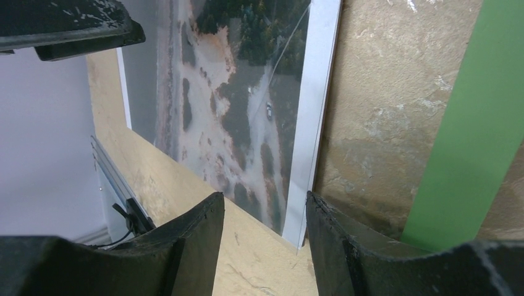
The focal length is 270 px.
### The green bar near [481, 131] — depth?
That's 0.080 m.

### How far laterally do the gripper fingers have to travel to be aligned with the green bar near [481, 131]?
Should be 0.067 m to the right.

